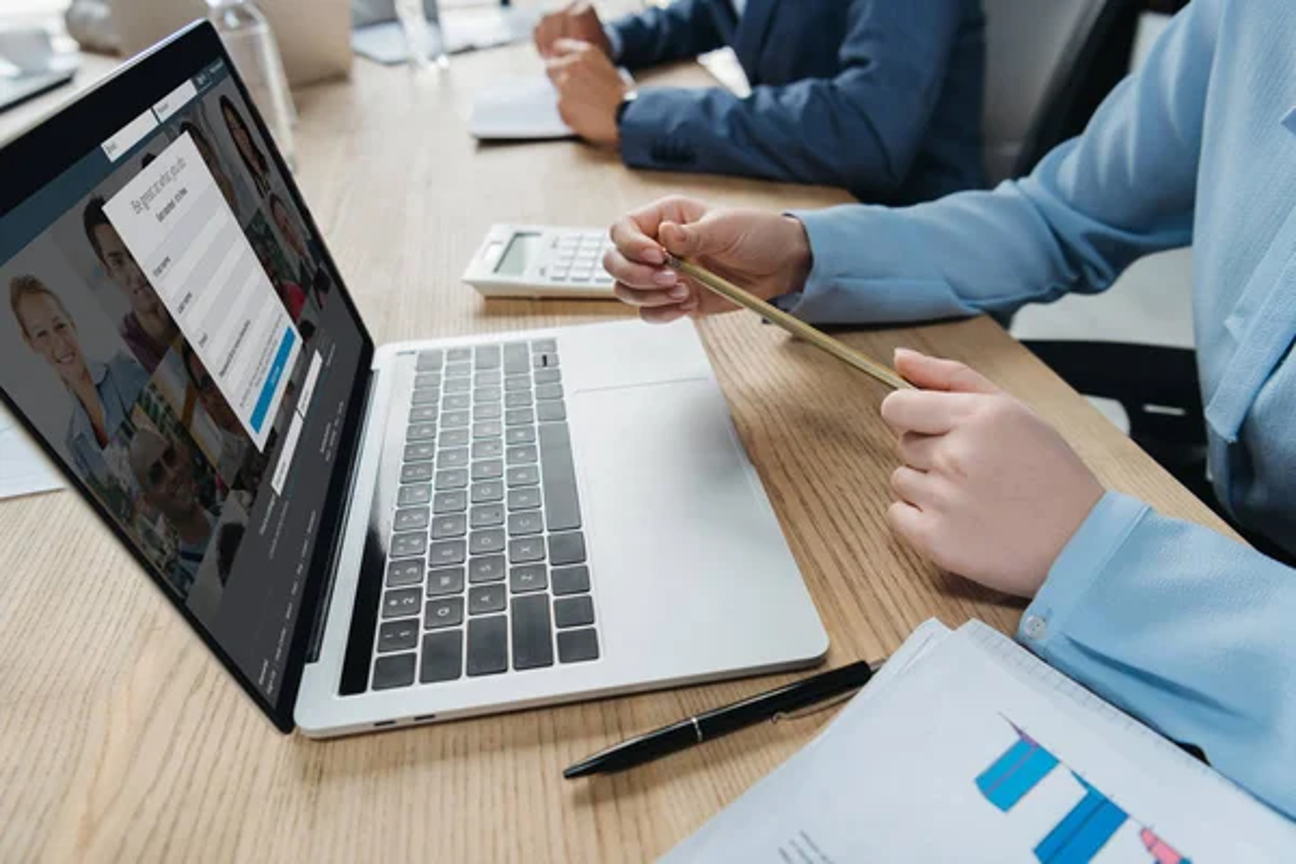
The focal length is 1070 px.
2 cm: is the wooden pencil wider than that?
no
2.2 cm: is the ballpoint pen at [724, 720] wider than that?
no
How far away does the laptop key at [560, 478] sit from the point where this was shot? Reply in plain English.
The depth is 57.2 cm.
Give me the longest visible dimension of the ballpoint pen at [724, 720]. Reply in plain English.
13.8 cm.
